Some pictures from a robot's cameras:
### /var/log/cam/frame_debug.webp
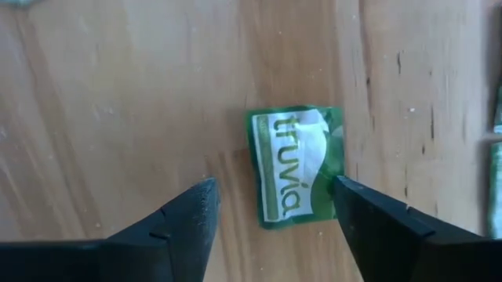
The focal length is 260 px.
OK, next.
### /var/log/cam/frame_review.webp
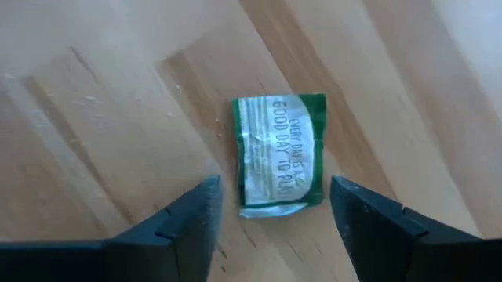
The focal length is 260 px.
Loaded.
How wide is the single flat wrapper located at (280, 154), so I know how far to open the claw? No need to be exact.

4 cm.

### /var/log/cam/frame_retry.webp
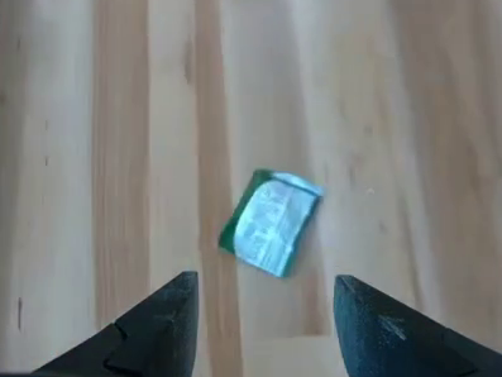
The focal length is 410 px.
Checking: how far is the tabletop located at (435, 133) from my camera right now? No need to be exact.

22 cm.

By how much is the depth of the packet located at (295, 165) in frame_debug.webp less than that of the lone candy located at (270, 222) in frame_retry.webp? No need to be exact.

11 cm.

